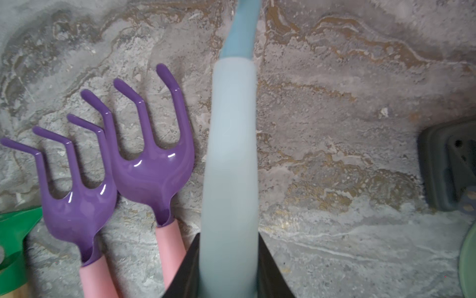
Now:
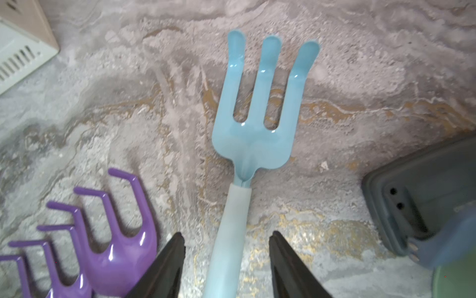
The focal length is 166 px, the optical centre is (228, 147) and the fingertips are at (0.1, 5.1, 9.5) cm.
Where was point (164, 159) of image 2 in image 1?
[212, 76]
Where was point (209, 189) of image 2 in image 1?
[257, 115]
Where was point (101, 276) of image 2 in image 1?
[128, 181]
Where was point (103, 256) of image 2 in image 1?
[131, 162]
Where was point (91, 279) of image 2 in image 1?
[117, 181]
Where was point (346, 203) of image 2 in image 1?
[398, 153]
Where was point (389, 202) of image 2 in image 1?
[452, 154]
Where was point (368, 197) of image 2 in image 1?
[424, 149]
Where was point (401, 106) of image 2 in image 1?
out of view
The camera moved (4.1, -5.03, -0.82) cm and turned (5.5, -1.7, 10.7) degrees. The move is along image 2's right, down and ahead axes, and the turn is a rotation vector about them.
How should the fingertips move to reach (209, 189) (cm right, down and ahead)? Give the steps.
Match in image 1: (257, 115)
Lens distortion: small, but non-square pixels can throw off triangulation
Depth ≈ 14.8 cm
Right of the camera ≈ -1.7 cm
Down from the camera ≈ 3.5 cm
From the fingertips = (right, down, depth) - fingertips = (-1.7, 3.5, 14.8) - (0.1, 5.1, 9.5) = (-1.8, -1.6, 5.3) cm
Between the fingers? no
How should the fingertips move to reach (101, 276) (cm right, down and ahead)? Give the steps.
Match in image 1: (128, 181)
Lens distortion: small, but non-square pixels can throw off triangulation
Depth ≈ 14.5 cm
Right of the camera ≈ -11.1 cm
Down from the camera ≈ 10.6 cm
From the fingertips = (right, down, depth) - fingertips = (-11.1, 10.6, 14.5) - (0.1, 5.1, 9.5) = (-11.2, 5.5, 5.0) cm
Between the fingers? no
